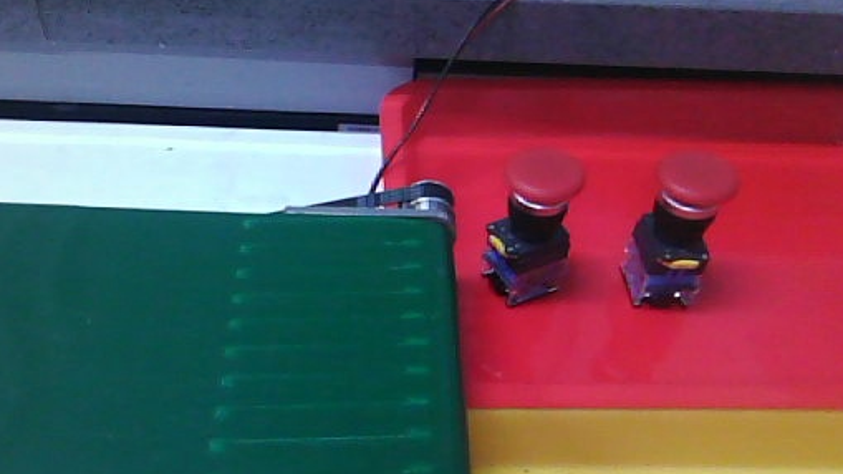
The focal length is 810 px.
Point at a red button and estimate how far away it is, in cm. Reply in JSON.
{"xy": [547, 176], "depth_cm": 38.0}
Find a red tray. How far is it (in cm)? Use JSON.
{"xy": [785, 325], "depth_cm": 42.4}
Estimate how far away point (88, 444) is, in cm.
29.2
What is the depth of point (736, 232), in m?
0.472
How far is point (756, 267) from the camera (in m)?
0.454
